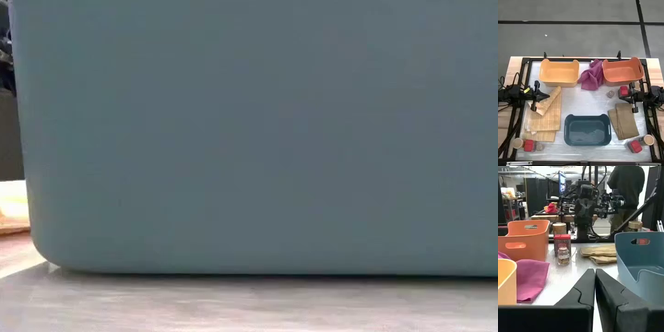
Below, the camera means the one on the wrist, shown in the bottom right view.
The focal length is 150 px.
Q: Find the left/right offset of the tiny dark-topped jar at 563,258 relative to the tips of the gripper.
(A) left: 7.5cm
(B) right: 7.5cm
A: (A)
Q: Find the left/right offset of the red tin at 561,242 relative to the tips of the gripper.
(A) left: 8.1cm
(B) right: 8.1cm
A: (A)
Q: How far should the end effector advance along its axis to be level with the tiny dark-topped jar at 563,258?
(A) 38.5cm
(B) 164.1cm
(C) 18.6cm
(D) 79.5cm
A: (A)
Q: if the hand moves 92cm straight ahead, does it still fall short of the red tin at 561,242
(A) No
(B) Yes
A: (A)
